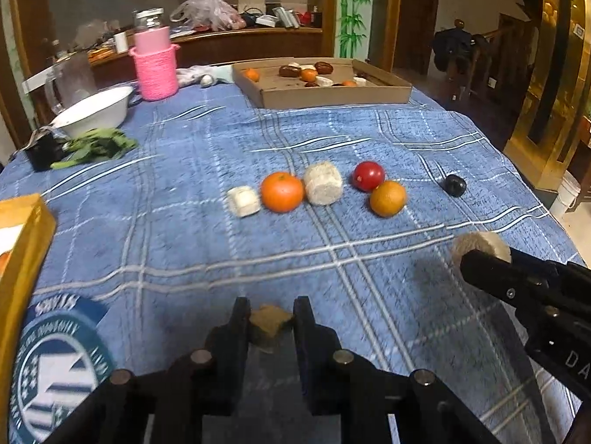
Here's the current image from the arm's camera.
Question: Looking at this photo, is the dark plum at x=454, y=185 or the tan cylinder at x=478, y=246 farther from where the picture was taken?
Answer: The dark plum is the farther one.

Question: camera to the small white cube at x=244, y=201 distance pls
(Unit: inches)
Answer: About 8.1 in from the camera.

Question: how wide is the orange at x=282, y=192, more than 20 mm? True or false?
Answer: true

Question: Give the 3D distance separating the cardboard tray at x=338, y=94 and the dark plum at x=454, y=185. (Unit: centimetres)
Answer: Close to 23.4 cm.

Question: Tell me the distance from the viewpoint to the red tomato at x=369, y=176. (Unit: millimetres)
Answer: Roughly 224 mm.

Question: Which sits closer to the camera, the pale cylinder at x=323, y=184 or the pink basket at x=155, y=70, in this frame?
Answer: The pale cylinder, it seems.

